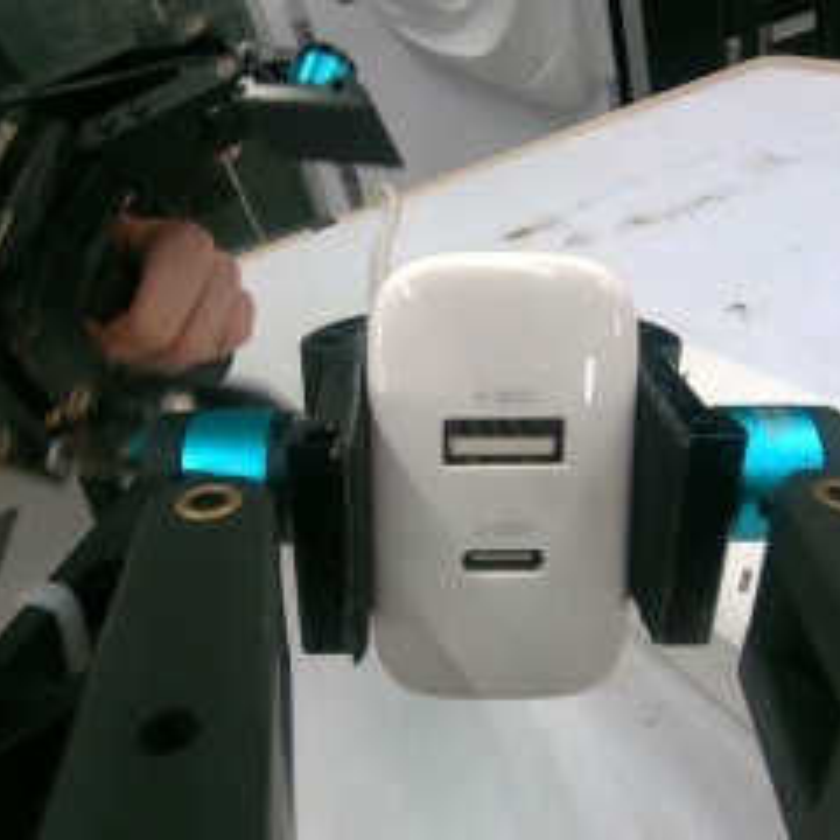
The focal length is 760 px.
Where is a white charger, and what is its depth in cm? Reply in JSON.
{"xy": [502, 330], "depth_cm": 9.5}
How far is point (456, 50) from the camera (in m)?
1.582
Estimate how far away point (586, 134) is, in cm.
58.5
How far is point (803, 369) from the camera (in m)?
0.286
